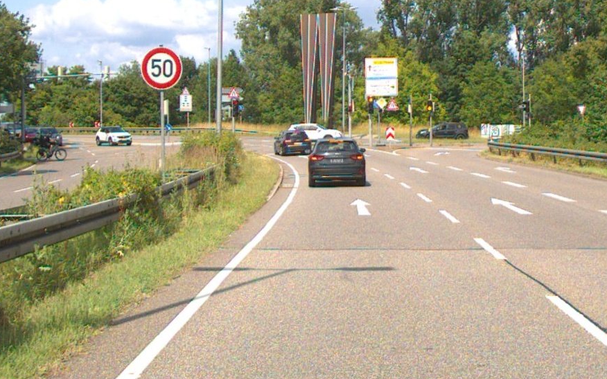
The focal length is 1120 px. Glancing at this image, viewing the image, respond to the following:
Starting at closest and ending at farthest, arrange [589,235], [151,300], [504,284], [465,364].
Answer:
[465,364] < [151,300] < [504,284] < [589,235]

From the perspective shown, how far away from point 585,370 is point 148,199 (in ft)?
31.6

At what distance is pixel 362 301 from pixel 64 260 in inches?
120

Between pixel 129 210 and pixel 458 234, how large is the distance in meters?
5.50

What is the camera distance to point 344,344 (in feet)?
27.6

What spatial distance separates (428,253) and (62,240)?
5.39 meters

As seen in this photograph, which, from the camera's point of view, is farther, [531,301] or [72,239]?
[72,239]

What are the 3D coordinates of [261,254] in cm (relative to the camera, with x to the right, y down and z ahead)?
(-55, 82, 1498)

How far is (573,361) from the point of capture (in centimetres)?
773

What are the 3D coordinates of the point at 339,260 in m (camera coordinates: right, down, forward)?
(0.46, 0.85, 14.12)

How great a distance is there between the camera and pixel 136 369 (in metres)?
7.58

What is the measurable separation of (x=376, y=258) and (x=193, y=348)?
6302mm

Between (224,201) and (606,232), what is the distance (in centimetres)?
848

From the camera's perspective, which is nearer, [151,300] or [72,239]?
[151,300]

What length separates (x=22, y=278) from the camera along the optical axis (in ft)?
34.5

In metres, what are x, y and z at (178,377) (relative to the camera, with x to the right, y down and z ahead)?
(-0.79, 1.14, 7.23)

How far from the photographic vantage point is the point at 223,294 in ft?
36.2

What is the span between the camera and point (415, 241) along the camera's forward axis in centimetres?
1668

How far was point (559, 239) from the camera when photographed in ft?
55.1

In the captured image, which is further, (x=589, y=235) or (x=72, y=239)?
(x=589, y=235)

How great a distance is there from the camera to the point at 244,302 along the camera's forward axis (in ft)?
34.7

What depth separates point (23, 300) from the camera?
31.4 feet

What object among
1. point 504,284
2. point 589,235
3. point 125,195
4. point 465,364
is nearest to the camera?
point 465,364
